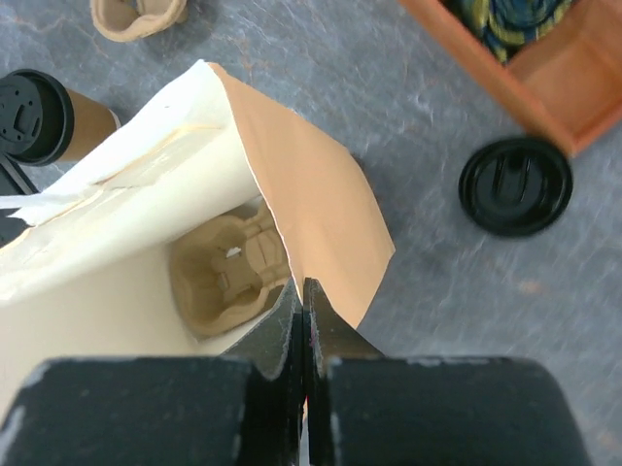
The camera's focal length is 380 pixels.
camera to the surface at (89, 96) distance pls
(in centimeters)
44.2 centimeters.
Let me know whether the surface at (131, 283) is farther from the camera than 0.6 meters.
No.
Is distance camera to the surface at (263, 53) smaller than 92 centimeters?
Yes.
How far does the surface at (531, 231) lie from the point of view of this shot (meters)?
0.332 meters.
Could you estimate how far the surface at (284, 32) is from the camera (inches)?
15.3 inches.
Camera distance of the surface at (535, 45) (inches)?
13.3 inches.
